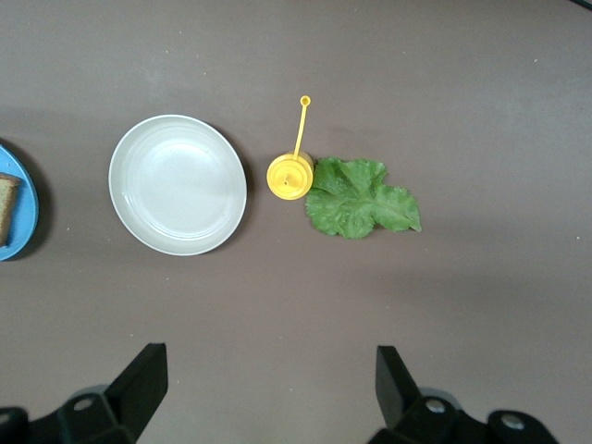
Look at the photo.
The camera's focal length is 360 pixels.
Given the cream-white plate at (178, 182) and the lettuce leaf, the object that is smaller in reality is the lettuce leaf.
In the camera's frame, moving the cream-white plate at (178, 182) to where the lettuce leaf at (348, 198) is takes 0.244 m right, 0.024 m down and 0.017 m back.
